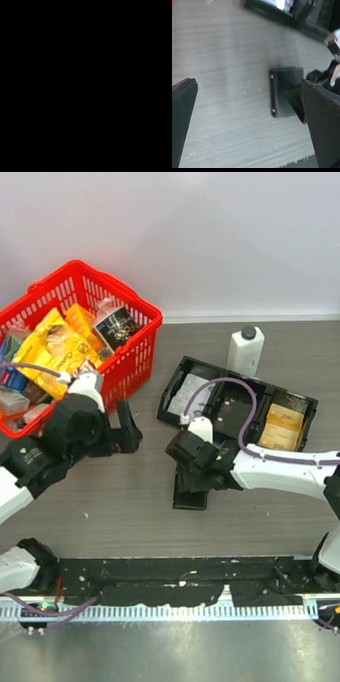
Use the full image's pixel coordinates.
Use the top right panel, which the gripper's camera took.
how far is the hand from the holder @ (286, 96) at the finger tips
Give it in centimetres. A rough figure will do. Tell me briefly.

23 cm.

